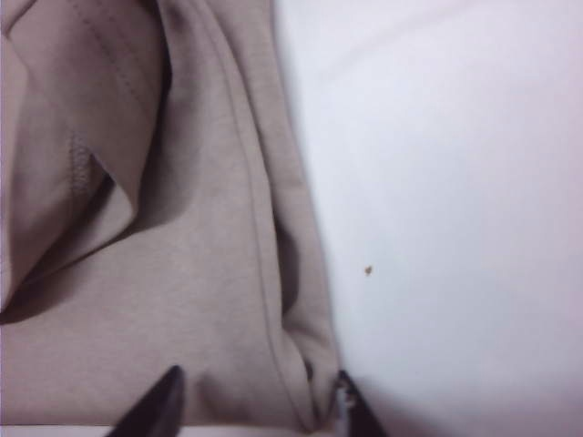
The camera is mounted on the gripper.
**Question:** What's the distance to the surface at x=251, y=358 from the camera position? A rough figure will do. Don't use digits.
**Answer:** Four inches.

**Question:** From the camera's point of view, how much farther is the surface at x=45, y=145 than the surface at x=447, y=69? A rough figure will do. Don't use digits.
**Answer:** One inch.

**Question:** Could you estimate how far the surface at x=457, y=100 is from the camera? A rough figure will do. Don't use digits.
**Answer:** Four inches.

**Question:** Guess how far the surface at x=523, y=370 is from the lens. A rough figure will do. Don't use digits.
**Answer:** Three inches.

